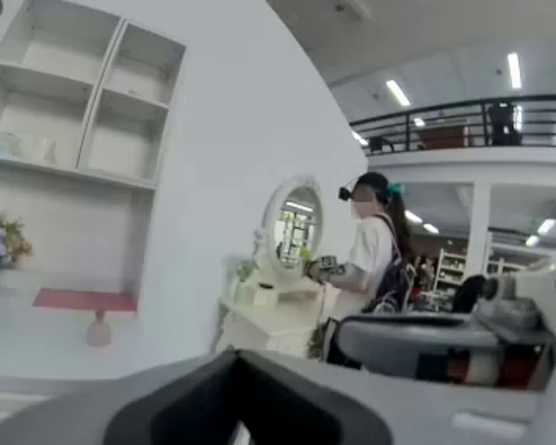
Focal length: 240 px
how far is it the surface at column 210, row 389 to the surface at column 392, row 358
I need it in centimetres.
The estimated distance from the surface at column 392, row 358 to the surface at column 210, row 389 is 10.2 centimetres.
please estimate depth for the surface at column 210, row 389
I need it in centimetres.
Along the camera's viewing axis, the surface at column 210, row 389 is 7.5 centimetres out.
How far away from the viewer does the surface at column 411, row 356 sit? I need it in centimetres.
From the viewpoint of this photo, the surface at column 411, row 356 is 11.5 centimetres away.
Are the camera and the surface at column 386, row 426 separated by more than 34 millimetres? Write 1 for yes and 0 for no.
1
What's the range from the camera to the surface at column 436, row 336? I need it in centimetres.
From the viewpoint of this photo, the surface at column 436, row 336 is 11.4 centimetres away.
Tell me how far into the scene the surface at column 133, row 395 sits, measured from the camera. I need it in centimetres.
The distance from the camera to the surface at column 133, row 395 is 5.4 centimetres.
